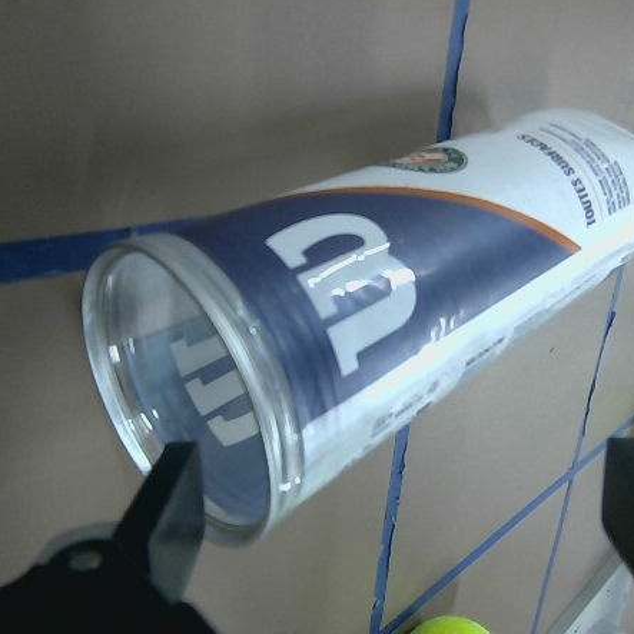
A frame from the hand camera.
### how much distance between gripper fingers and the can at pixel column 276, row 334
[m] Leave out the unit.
0.046

